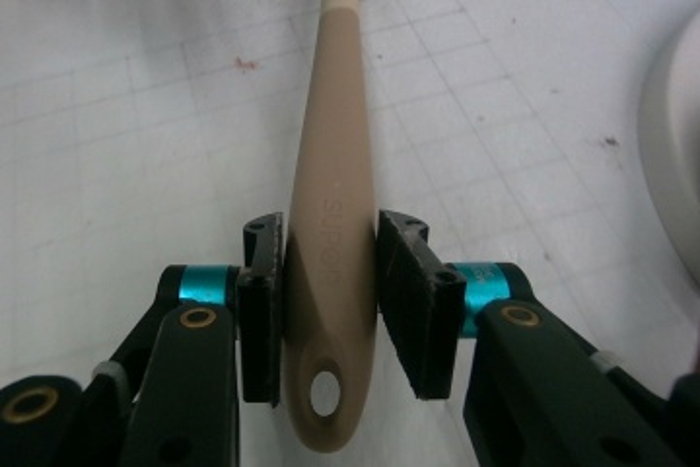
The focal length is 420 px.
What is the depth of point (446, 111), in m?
0.155
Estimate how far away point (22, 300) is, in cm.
13.5
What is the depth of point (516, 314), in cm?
6.8
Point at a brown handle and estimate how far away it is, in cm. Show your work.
Position in the image: (329, 250)
Endpoints: (288, 225), (372, 225)
Size in the image = 372 − 288 = 84 px
Real size ≈ 1.9 cm
Depth = focal length × real size / size in the image = 420 × 1.9 / 84 = 9.5 cm
